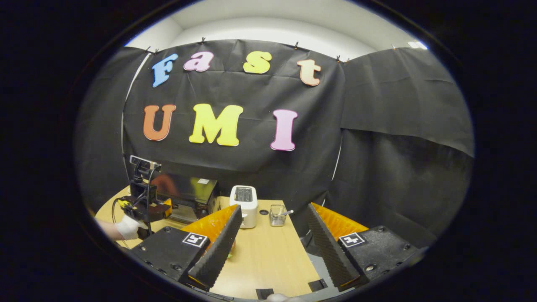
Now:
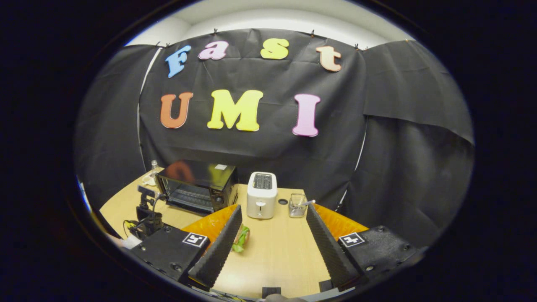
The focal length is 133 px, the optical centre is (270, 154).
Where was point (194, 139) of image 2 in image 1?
[176, 152]
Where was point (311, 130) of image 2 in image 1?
[289, 144]
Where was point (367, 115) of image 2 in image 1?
[343, 128]
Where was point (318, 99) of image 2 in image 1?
[295, 114]
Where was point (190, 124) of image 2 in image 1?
[172, 137]
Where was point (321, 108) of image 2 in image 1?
[298, 123]
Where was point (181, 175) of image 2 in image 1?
[165, 188]
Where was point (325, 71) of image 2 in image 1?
[304, 86]
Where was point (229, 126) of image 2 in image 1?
[210, 140]
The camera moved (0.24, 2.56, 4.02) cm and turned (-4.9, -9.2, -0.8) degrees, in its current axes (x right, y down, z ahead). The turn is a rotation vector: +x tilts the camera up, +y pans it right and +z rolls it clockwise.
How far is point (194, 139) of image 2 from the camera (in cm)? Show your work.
Match in image 1: (176, 152)
Lens distortion: too large to triangulate
Depth by eye: about 82.6 cm
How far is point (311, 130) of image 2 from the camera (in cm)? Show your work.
Match in image 1: (289, 144)
Lens distortion: small
Without the rotation = (289, 144) rotated by (4.9, 9.2, 0.8) degrees = (312, 132)
Parallax in y = 132 - 130 = 2 px, too small to triangulate
Depth by eye: about 79.9 cm
